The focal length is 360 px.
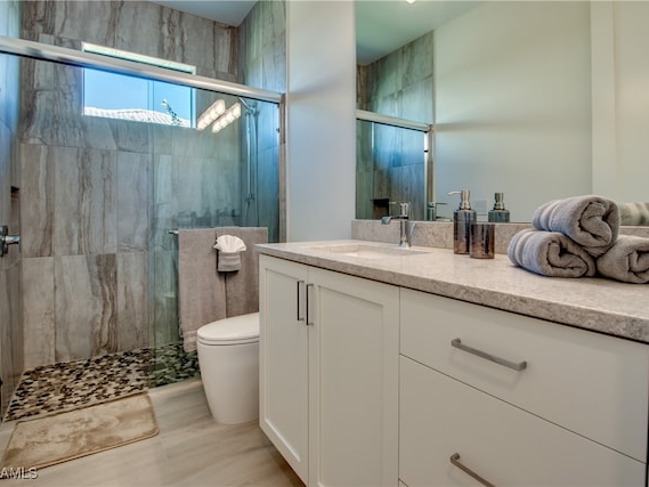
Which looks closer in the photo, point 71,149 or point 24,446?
point 24,446

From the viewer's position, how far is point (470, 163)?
1427 millimetres

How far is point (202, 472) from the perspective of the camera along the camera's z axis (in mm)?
1406

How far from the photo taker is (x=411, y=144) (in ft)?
5.53

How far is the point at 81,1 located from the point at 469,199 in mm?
2973

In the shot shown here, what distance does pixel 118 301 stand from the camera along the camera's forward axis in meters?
2.64

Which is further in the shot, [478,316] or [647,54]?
[647,54]

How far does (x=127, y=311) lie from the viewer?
267cm

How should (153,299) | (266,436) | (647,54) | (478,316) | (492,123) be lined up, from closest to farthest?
(478,316) → (647,54) → (492,123) → (266,436) → (153,299)

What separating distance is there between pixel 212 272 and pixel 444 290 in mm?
1662

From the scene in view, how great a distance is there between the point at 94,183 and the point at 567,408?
292 cm

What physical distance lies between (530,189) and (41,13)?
3.19m

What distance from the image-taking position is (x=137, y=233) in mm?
2687

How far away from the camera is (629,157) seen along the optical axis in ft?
3.22

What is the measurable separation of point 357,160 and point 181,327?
1354 millimetres

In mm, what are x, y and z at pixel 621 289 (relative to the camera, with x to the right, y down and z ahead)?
(535, 83, 644)

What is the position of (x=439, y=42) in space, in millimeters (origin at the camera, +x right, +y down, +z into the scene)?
(499, -870, 1545)

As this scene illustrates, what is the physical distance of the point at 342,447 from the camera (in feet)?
3.36

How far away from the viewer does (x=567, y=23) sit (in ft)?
3.69

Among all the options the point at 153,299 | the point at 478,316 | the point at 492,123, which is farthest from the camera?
the point at 153,299

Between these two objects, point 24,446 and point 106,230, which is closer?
point 24,446

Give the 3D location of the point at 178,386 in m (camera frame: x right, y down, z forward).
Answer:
(-0.87, 0.85, 2.11)

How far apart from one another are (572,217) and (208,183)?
6.61 feet
